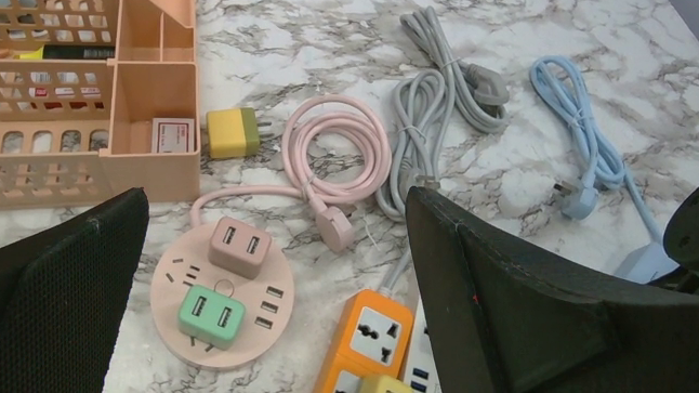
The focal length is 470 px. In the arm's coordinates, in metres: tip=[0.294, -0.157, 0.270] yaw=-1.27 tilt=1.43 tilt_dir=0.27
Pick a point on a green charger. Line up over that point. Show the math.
Green charger: pixel (210, 314)
Going straight down, the gripper lands at: (231, 312)
Offset right in the image ~ -0.013 m
Offset up in the image ~ -0.002 m
Image right, in the arm's axes = (cos(yaw), sin(yaw)) = (cos(-1.27), sin(-1.27)) = (0.296, -0.955)
Image up, in the arm's axes = (-sin(yaw), cos(yaw)) = (0.955, 0.296)
Move = offset right * image right + offset up * image up = -0.013 * (0.296, -0.955) + (-0.002) * (0.955, 0.296) = (-0.006, 0.012) m
Target = tip + move = (0.294, -0.157) + (-0.006, 0.012) = (0.288, -0.145) m
Distance to move = sqrt((-0.006)**2 + 0.012**2) = 0.013 m
Already lined up (within 0.02 m)? 0.013 < 0.02, so yes
